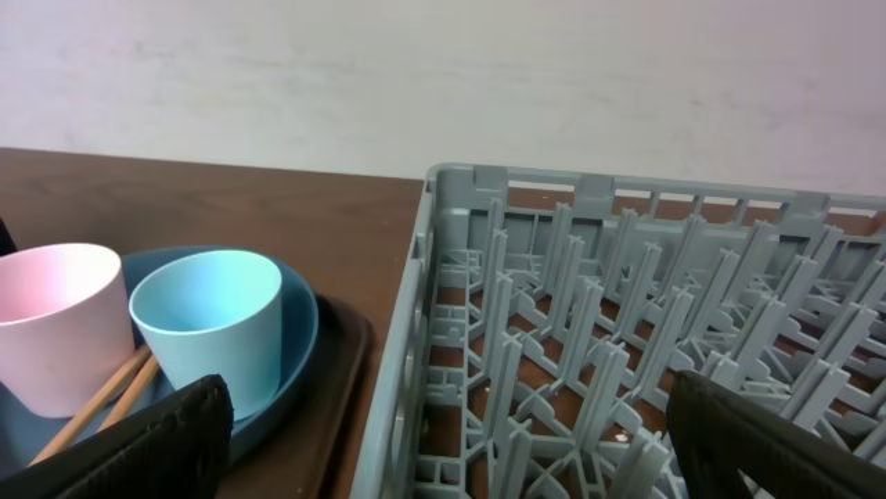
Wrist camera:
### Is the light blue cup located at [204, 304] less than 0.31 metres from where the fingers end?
yes

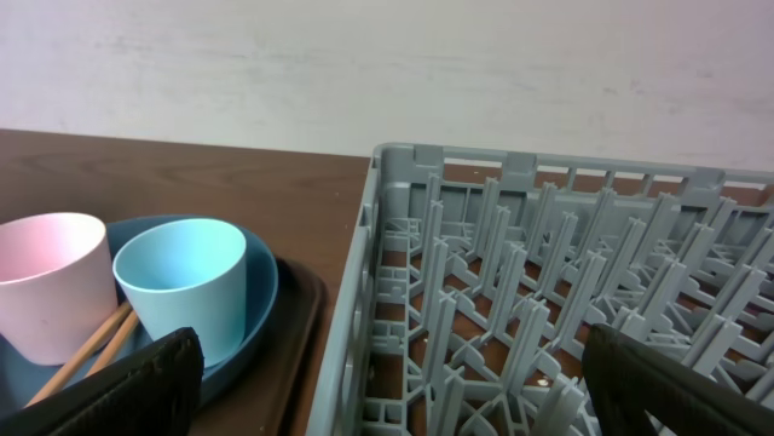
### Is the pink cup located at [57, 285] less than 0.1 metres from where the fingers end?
no

